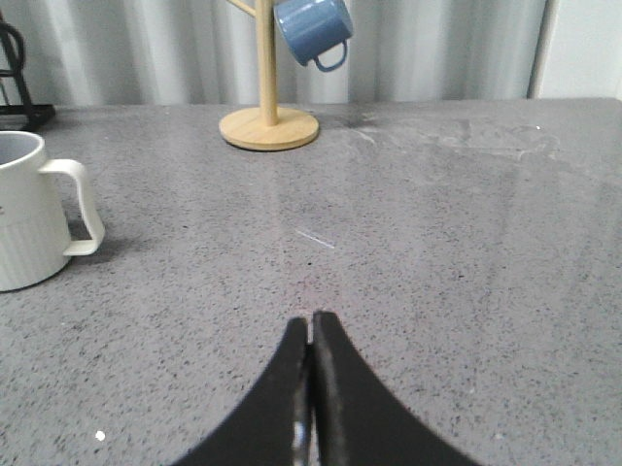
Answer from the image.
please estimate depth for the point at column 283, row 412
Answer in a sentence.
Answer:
The distance between the camera and the point at column 283, row 412 comes out to 7.4 centimetres.
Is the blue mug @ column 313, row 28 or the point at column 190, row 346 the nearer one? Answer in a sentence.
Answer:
Of the blue mug @ column 313, row 28 and the point at column 190, row 346, the one in front from the camera's view is the point at column 190, row 346.
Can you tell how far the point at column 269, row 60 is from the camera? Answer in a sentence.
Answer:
The estimated depth of the point at column 269, row 60 from the camera is 56.5 centimetres.
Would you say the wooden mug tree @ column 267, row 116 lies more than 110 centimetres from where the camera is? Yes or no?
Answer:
No
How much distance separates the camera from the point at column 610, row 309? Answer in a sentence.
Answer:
Measured from the camera, the point at column 610, row 309 is 32.5 centimetres away.
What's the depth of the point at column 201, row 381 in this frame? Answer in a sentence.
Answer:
In camera coordinates, the point at column 201, row 381 has a depth of 27.9 centimetres.
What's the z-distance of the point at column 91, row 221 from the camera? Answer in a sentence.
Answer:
Judging by eye, the point at column 91, row 221 is 36.4 centimetres from the camera.
